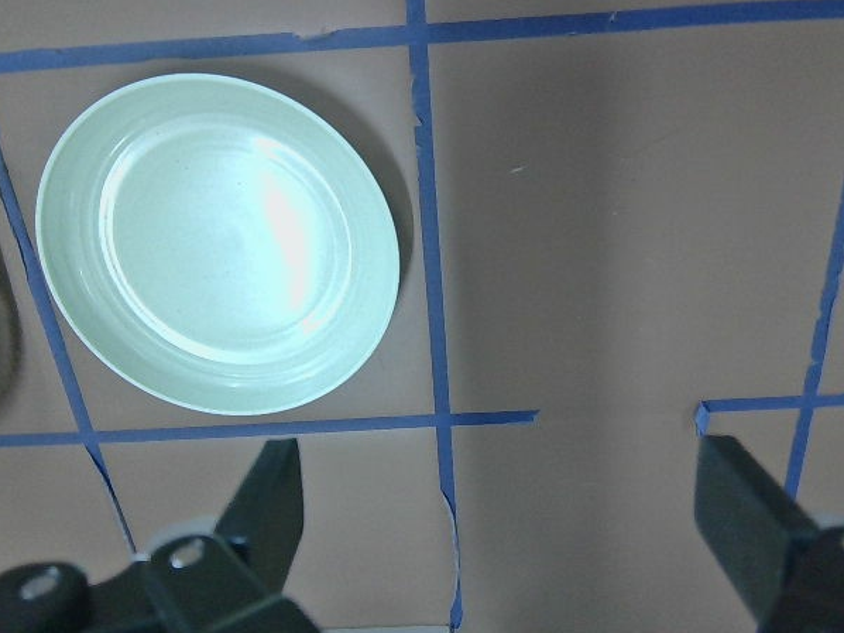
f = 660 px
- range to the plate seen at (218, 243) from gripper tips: 27 cm
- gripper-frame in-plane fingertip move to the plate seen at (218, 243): left 15 cm; up 2 cm
